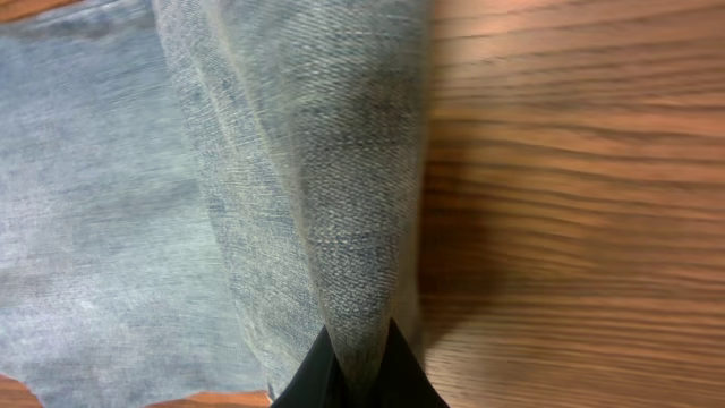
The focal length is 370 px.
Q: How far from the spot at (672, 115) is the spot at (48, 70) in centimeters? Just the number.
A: 29.8
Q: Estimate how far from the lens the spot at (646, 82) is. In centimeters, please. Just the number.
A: 13.3
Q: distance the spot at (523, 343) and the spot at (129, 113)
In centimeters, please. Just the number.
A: 23.1
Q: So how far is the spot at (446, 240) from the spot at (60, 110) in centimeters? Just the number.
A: 22.4
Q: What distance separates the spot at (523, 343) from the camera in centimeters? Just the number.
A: 17.1
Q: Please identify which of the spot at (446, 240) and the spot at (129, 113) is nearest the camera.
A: spot at (446, 240)
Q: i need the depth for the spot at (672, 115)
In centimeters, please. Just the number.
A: 13.3
